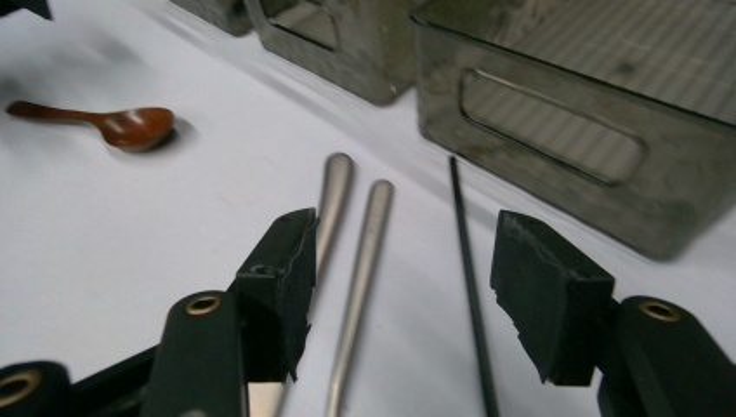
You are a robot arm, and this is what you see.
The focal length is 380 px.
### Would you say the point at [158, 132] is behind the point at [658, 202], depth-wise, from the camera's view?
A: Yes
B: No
A

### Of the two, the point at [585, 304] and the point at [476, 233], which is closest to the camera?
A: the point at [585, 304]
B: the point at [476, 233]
A

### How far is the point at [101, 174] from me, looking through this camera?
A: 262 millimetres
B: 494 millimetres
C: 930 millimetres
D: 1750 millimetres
A

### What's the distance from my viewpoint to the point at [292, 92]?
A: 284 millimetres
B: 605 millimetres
A

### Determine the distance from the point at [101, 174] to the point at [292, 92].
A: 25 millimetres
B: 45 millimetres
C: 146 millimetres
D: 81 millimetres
C

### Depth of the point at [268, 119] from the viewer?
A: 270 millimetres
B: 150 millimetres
A

